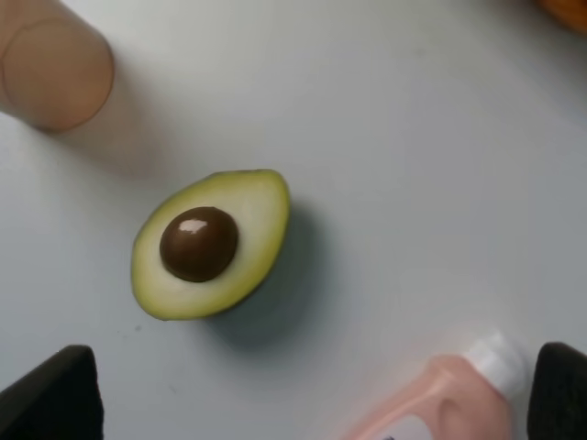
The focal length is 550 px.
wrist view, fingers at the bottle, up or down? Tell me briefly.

Shift down.

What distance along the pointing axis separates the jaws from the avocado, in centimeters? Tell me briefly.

Around 11.7 centimeters to go.

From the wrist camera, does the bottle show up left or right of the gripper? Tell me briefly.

right

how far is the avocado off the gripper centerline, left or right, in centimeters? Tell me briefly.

3.9 centimeters to the left to line up with the avocado.

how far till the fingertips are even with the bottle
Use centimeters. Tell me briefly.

About 9.7 centimeters.

